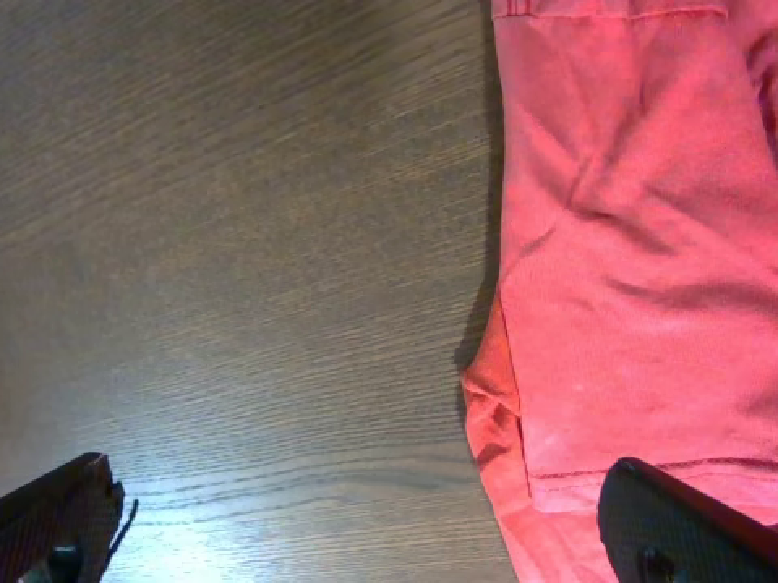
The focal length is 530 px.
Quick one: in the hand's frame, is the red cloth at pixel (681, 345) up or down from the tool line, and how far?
Down by 2.7 cm
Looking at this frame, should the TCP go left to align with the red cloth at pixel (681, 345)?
Nope
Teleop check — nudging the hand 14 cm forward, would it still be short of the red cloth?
Nope
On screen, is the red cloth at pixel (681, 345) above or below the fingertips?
Above
